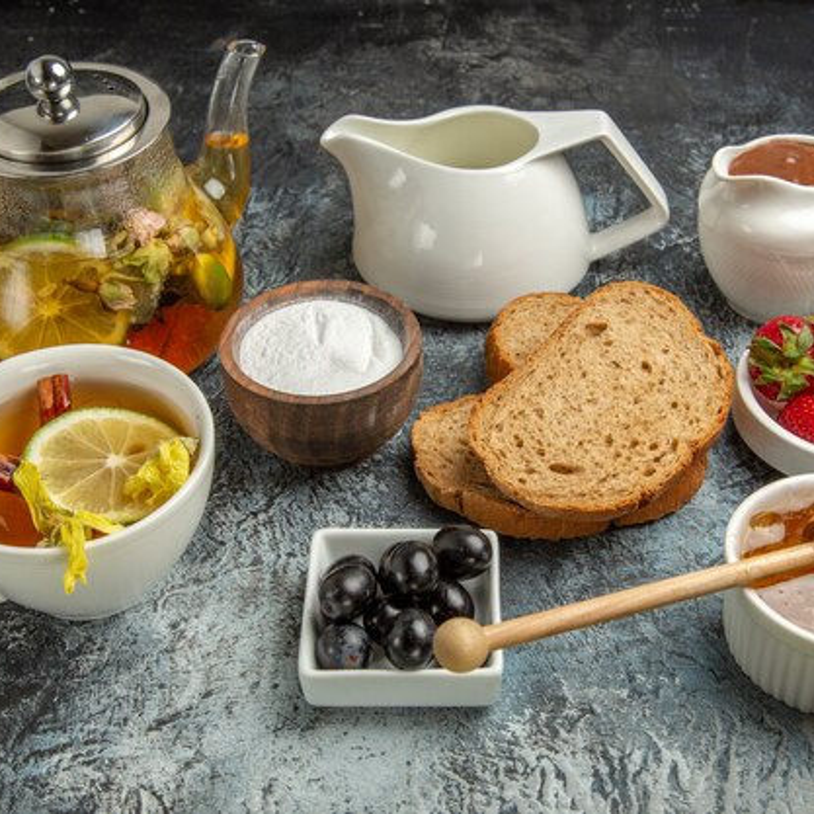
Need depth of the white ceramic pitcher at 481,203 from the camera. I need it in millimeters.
798mm.

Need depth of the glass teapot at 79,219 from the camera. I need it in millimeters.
740mm.

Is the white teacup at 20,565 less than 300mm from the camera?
No.

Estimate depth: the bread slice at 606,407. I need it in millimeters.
743mm.

